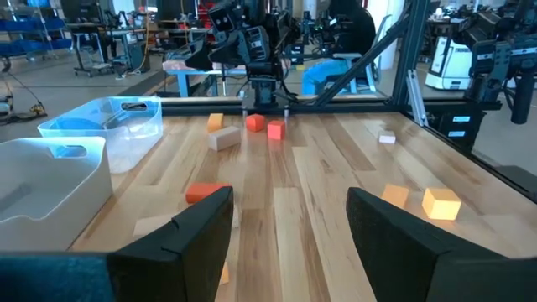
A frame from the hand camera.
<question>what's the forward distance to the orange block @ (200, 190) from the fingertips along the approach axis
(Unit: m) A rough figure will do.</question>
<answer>0.24 m.</answer>
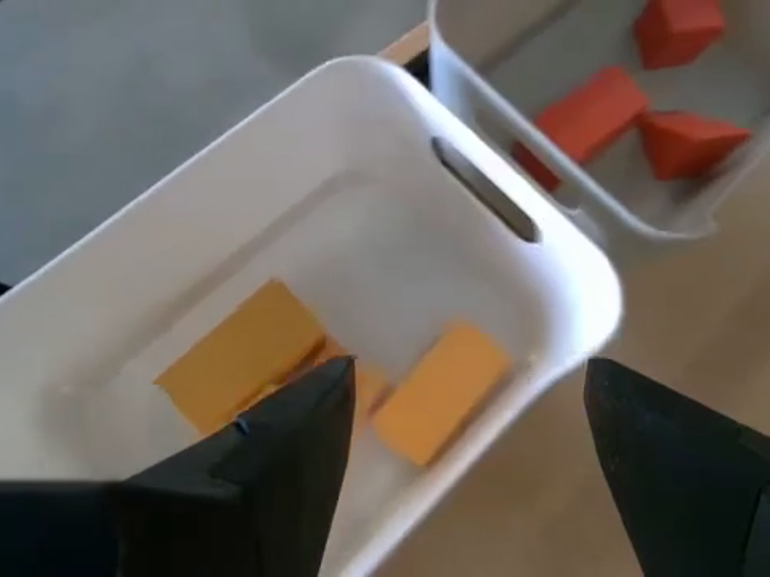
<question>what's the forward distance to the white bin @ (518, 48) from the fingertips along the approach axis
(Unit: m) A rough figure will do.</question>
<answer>0.22 m.</answer>
